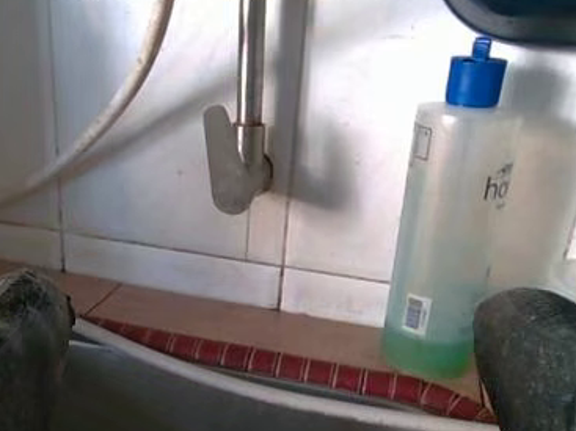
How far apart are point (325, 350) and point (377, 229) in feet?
0.317

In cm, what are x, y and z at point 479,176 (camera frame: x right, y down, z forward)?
(11.2, -2.2, 38.5)

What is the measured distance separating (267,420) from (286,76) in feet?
0.783

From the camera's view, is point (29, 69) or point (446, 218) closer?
point (446, 218)

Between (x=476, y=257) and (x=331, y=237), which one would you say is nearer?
(x=476, y=257)

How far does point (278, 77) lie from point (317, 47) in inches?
1.30

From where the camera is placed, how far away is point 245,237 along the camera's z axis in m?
0.491

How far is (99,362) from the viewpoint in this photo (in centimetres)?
43.3

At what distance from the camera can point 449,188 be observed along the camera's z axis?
0.389 metres

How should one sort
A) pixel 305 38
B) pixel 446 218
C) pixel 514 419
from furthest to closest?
pixel 305 38, pixel 446 218, pixel 514 419

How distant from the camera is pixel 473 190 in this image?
1.268ft

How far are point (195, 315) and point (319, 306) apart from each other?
0.098 m

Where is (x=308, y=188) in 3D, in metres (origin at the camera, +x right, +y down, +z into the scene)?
(0.014, -0.019, 0.472)

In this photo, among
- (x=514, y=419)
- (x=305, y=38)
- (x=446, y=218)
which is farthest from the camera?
(x=305, y=38)

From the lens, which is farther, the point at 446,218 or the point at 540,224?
the point at 540,224

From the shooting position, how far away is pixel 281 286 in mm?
498

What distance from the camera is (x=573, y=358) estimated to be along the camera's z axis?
78 mm

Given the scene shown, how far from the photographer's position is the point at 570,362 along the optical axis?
78 millimetres

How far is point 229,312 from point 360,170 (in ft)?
0.487

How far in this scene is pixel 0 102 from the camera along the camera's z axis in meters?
0.498

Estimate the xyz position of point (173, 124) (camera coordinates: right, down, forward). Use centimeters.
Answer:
(-8.7, -6.9, 47.7)

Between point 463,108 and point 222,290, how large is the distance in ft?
0.763

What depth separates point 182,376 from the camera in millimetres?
416
